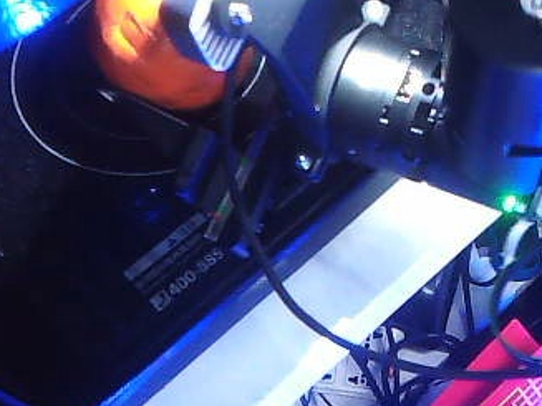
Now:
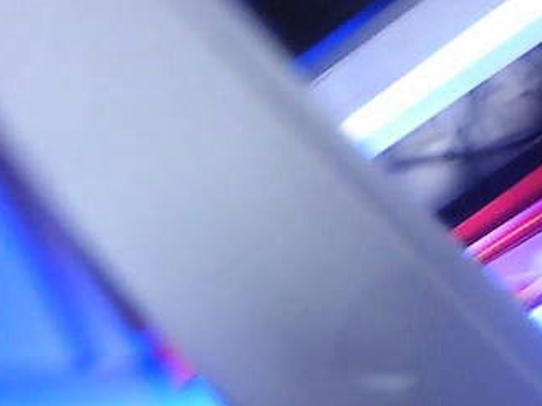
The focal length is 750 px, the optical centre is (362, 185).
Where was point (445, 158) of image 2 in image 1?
out of view
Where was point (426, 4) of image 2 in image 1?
[226, 335]
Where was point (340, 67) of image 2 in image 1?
out of view
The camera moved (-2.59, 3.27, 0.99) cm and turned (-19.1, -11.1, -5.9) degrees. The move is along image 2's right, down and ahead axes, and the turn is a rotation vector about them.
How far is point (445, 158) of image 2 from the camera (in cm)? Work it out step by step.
Match in image 1: out of view, so can't triangulate
Estimated depth ≈ 77.8 cm
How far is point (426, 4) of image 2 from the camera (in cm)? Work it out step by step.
Match in image 1: (226, 335)
Lens distortion: small
With the camera's turn undone = (226, 335) rotated by (19.1, 11.1, 5.9) degrees = (373, 75)
Shift in y = 75 − 4 = 71 px
Pixels from centre = 75 − 185 = -110 px
Depth = (focal length × move down − pixels from centre × move ahead) ÷ shift = (750 × 3.27 − (-110) × 0.99) ÷ 71 = (2452.5 − (-108.9)) ÷ 71 = 2561.4 ÷ 71 = 36.1 cm
